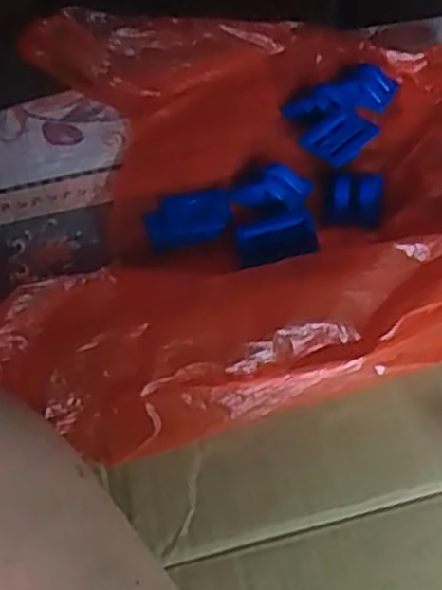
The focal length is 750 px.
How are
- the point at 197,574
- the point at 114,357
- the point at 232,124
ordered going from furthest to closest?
the point at 232,124 → the point at 114,357 → the point at 197,574

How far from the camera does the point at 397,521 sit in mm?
337

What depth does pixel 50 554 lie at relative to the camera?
27.6cm

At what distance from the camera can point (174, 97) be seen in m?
0.540

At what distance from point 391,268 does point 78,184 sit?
0.711 ft

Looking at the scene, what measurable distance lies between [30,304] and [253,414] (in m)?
0.130

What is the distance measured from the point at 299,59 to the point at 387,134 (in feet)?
0.355

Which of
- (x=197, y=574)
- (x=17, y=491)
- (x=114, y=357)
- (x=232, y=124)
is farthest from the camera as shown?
(x=232, y=124)

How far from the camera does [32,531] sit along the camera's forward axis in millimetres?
280

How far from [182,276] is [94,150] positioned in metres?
0.152

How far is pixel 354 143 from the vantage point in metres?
0.488

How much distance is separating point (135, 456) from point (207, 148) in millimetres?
227

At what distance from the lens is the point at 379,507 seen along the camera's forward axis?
1.118 ft

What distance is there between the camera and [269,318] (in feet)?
1.216

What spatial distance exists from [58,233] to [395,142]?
0.744 feet

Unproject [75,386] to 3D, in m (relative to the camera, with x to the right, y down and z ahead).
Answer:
(-0.069, 0.042, 0.367)

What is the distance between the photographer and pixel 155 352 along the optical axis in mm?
361

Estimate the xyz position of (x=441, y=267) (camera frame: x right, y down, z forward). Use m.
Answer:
(0.112, -0.015, 0.382)

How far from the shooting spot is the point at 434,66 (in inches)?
20.59

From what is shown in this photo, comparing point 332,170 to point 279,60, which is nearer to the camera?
point 332,170

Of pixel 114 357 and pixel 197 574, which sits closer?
pixel 197 574

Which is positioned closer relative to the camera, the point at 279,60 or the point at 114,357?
the point at 114,357

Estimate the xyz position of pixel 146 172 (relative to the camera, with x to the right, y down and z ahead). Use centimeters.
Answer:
(-4.9, -8.2, 49.4)
